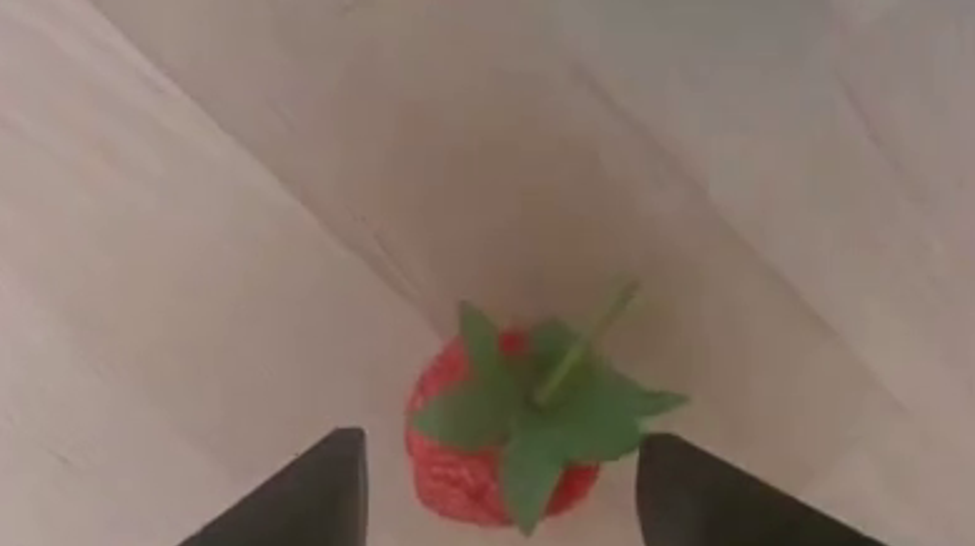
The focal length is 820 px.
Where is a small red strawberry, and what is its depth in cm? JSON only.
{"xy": [525, 412], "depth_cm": 13.6}
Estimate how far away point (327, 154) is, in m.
0.142
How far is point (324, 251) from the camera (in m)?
0.146
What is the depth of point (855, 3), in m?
0.131
